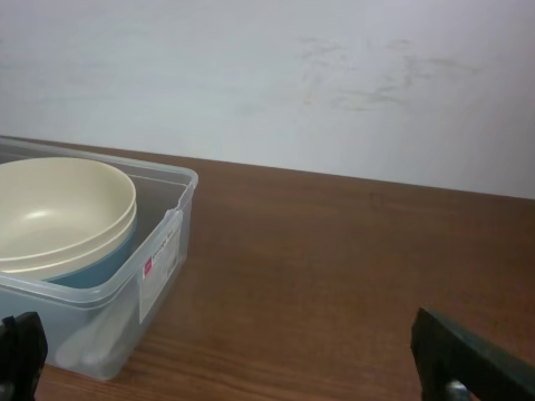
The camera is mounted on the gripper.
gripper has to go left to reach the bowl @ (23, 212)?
Yes

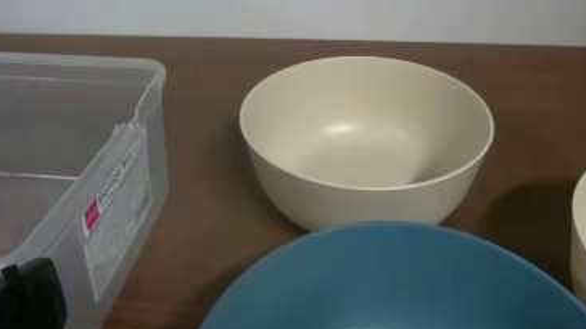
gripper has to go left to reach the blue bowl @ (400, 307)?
No

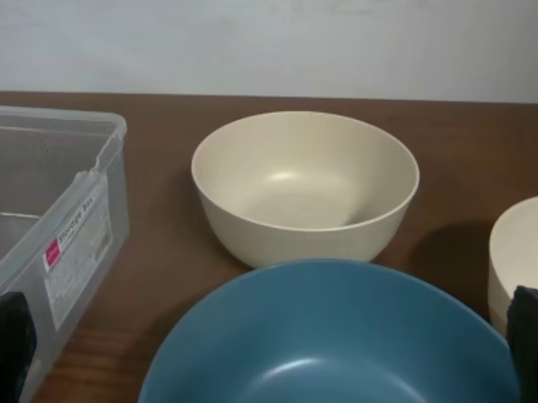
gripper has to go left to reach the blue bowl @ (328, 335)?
No

